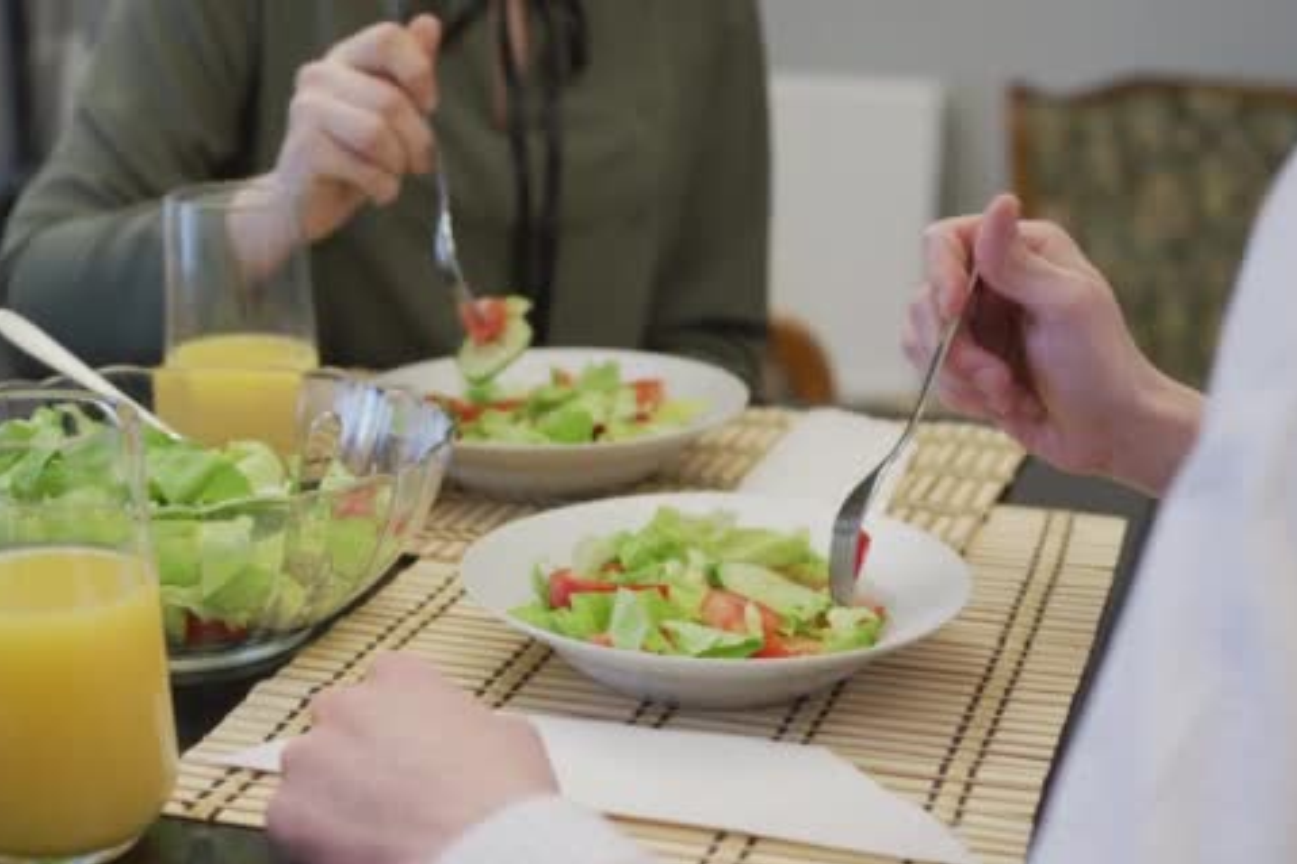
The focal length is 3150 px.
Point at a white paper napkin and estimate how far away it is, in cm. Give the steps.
Position in the image: (721, 789)
Endpoints: (223, 757), (976, 859)
Apparent span = √((976 − 223)² + (859 − 757)²) = 760 px
True span ≈ 28.6 cm
Distance from the camera = focal length × true span / apparent span = 3150 × 28.6 / 760 = 118.5 cm
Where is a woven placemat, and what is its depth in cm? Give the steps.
Position in the image: (740, 442)
Endpoints: (431, 513), (1022, 459)
Apparent span = √((1022 − 431)² + (513 − 459)²) = 593 px
True span ≈ 29.9 cm
Distance from the camera = focal length × true span / apparent span = 3150 × 29.9 / 593 = 158.8 cm
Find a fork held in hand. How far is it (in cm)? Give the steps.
Position in the image: (875, 475)
Endpoints: (832, 599), (978, 272)
Apparent span = √((978 − 832)² + (599 − 272)²) = 358 px
True span ≈ 15.3 cm
Distance from the camera = focal length × true span / apparent span = 3150 × 15.3 / 358 = 134.6 cm
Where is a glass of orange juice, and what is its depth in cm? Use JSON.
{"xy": [44, 629], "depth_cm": 110.8}
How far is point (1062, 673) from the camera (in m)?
1.307
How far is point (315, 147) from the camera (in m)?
1.608
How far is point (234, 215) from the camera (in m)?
1.531
